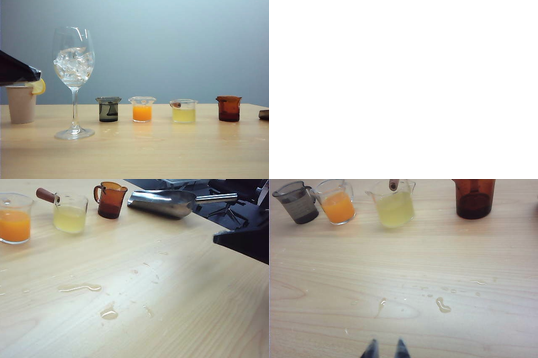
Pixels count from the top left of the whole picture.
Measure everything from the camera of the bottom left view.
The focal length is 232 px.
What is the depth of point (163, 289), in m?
0.351
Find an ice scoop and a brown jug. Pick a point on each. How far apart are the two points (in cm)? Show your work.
Ice scoop: at (167, 201), depth ≈ 56.8 cm
Brown jug: at (110, 199), depth ≈ 48.9 cm
Offset in the image plane ≈ 13.8 cm
Depth offset = 56.8 - 48.9 = 7.9 cm
Straight-line distance = √(offset in the image plane² + depth offset²) = √(13.8² + 7.9²) = 15.9 cm
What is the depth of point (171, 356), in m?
0.256
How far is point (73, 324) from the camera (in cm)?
26.3
